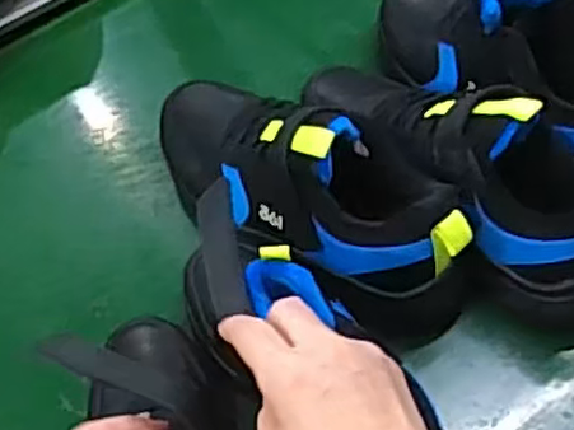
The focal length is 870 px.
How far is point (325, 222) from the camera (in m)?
0.551
